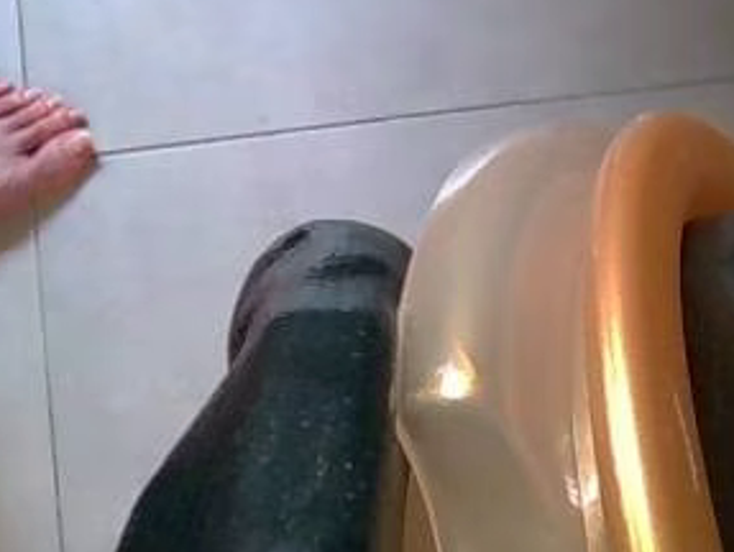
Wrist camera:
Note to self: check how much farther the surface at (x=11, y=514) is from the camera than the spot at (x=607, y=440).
623 mm more distance.

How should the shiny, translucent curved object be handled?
Gently, without squeezing it hard.

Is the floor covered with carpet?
No, the floor is covered with pale tiles.

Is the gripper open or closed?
Can't tell from this view.

